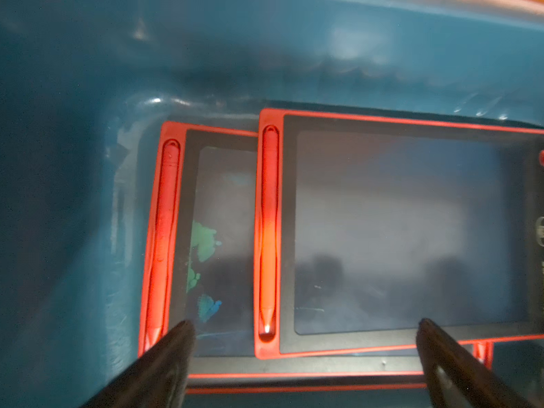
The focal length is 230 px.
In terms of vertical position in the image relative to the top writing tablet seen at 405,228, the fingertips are further down.
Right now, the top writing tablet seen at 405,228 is 11.1 centimeters from the gripper tips.
